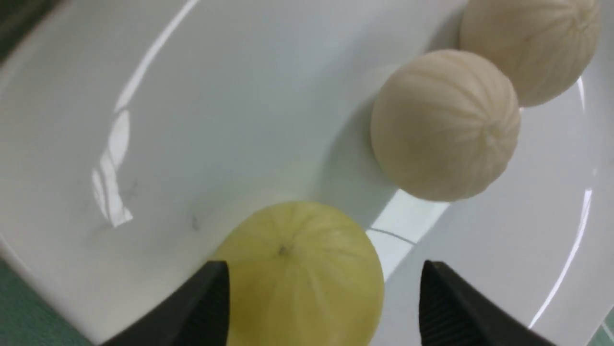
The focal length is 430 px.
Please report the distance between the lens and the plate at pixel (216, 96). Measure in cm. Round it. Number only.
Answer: 14
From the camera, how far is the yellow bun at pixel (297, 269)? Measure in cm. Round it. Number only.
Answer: 11
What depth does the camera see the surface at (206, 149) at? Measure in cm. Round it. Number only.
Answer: 14
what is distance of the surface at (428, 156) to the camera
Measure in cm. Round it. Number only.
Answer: 14
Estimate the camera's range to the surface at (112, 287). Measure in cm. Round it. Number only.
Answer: 12
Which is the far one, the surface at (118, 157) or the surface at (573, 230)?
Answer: surface at (573, 230)
